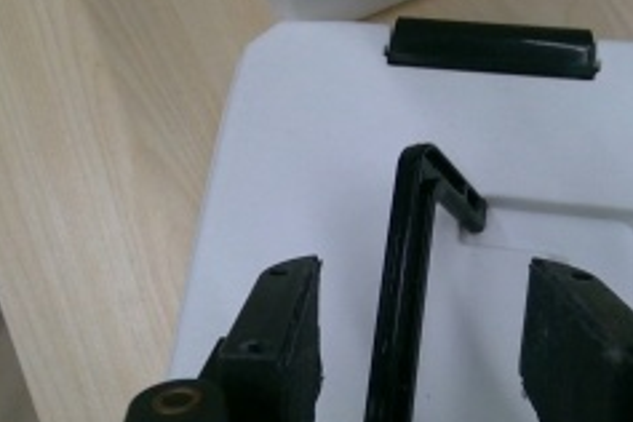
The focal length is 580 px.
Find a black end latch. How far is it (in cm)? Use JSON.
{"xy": [492, 46], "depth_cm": 19.0}
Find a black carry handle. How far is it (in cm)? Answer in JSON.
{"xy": [404, 340], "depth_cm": 13.4}
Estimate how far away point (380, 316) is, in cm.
13.6
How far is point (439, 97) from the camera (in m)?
0.19
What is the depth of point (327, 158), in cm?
18.7
